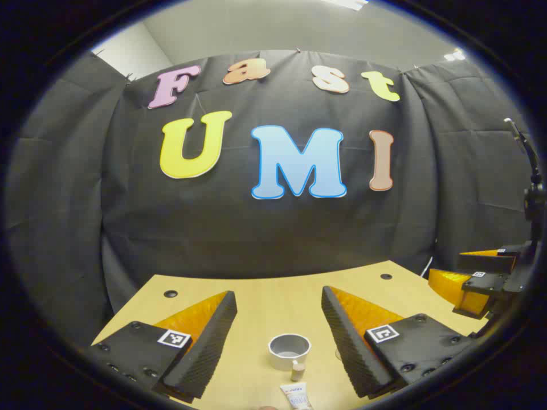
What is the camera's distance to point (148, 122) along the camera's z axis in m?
0.713

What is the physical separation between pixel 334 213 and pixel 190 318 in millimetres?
750

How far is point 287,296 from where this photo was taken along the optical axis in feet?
1.892

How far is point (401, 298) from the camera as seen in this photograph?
454 mm

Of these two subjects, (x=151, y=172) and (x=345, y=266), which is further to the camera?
(x=345, y=266)

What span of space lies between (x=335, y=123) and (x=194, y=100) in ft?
2.391

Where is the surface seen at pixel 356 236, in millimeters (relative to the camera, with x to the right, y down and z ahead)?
(393, 170, 782)

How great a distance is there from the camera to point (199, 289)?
23.25 inches

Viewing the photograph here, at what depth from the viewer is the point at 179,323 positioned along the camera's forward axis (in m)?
0.073

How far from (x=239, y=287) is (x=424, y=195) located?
1.063 m

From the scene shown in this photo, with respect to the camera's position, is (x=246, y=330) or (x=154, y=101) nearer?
(x=246, y=330)

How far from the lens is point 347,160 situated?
2.432 ft

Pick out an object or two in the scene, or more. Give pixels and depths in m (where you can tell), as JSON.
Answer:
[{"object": "wooden desktop", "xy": [275, 296], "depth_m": 0.580}, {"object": "grey cup", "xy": [289, 351]}, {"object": "white toothpaste tube", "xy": [296, 390]}]

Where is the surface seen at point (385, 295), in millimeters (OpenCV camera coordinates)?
(420, 386, 500)

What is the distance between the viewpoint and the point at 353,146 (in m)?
0.743

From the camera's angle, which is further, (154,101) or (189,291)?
(154,101)

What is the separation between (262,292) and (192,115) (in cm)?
95.4

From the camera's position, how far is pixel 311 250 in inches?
30.01
